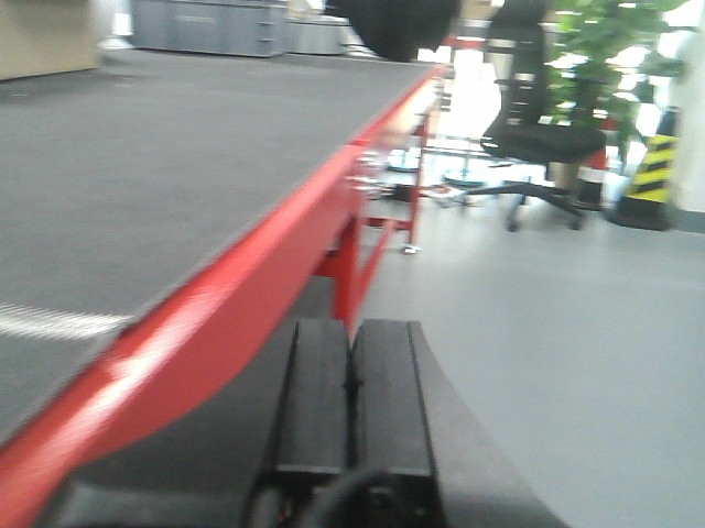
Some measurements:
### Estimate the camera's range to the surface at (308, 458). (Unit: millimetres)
79 millimetres.

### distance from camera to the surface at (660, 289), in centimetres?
230.3 centimetres.

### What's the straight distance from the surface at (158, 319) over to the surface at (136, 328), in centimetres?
1.5 centimetres.

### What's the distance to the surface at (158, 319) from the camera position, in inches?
12.8 inches.

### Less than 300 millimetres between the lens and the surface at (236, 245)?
Nope.

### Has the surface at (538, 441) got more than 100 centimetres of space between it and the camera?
Yep.

